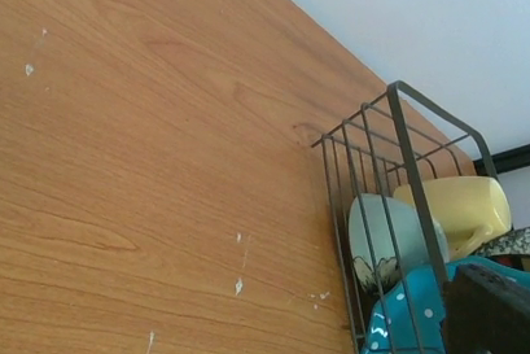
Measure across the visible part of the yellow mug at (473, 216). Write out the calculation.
Physical span ~ 7.1 cm
Endpoints: (456, 178), (485, 242)
Apparent span = sqrt((485 - 456)**2 + (242 - 178)**2) = 70 px
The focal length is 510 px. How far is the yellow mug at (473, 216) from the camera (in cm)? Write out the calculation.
Distance = focal length * physical span / apparent span = 510 * 7.1 / 70 = 51.7 cm
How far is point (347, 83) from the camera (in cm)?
68.5
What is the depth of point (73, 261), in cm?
29.4
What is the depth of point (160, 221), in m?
0.353
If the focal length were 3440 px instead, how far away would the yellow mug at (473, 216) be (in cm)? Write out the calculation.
Distance = focal length * physical span / apparent span = 3440 * 7.1 / 70 = 348.9 cm
